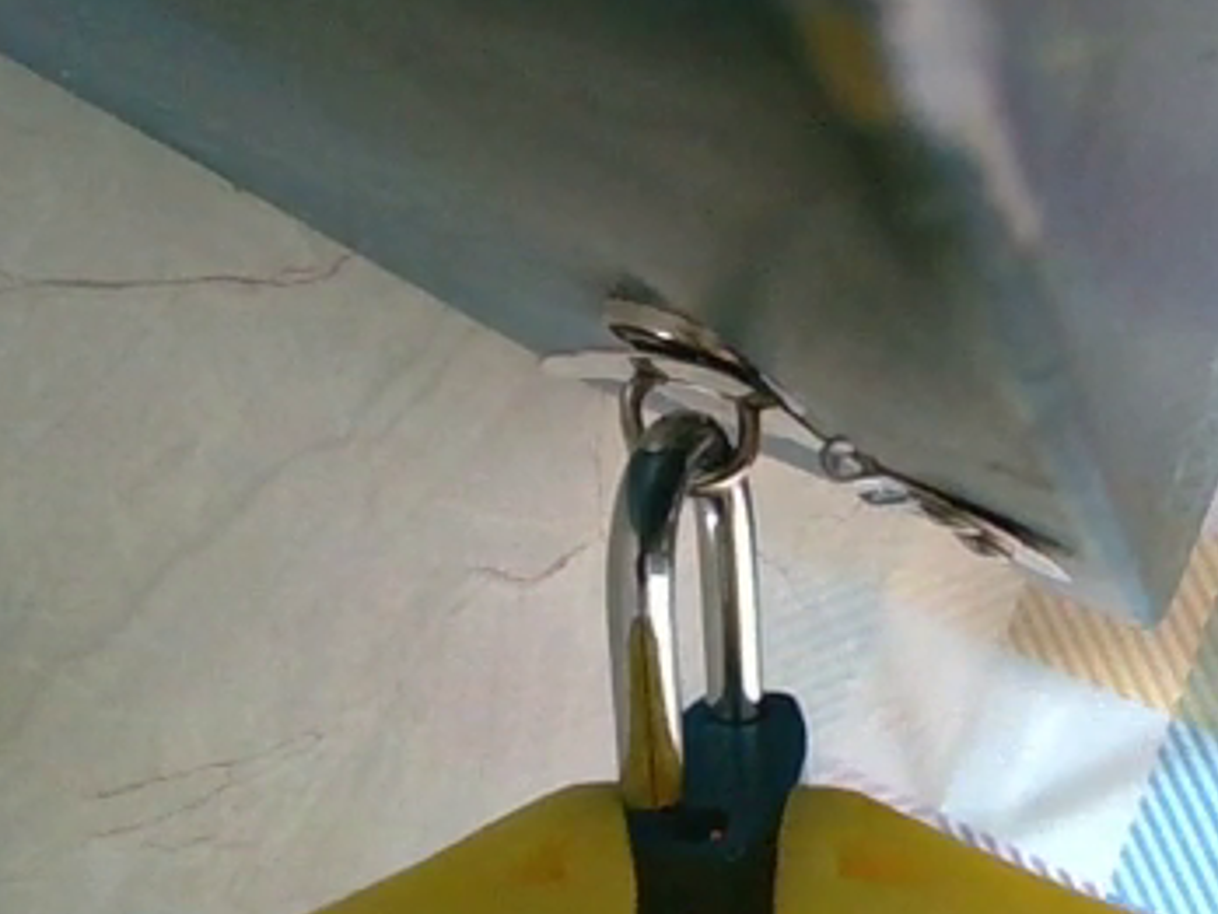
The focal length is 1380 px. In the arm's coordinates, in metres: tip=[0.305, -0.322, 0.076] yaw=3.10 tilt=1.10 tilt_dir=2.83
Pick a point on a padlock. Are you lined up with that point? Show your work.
Padlock: at (715, 737)
Going straight down, the gripper lands at: (109, 579)
Error right in the picture ~ 0.003 m
Error up in the picture ~ 0.010 m, after correcting for the viewing angle (in raw pixels, the point is below the landing spot)
Picture right, in the arm's axes = (cos(yaw), sin(yaw)) = (cos(3.10), sin(3.10)) = (-0.999, 0.042)
Picture up, in the arm's axes = (-sin(yaw), cos(yaw)) = (-0.042, -0.999)
Move = error right * picture right + error up * picture up = 0.003 * (-0.999, 0.042) + 0.010 * (-0.042, -0.999) = (-0.003, -0.010) m
New position = tip + move = (0.305, -0.322) + (-0.003, -0.010) = (0.302, -0.332) m
Distance to move = sqrt((-0.003)**2 + (-0.010)**2) = 0.010 m
Lined up (within 0.02 m)? 0.010 < 0.02, so yes
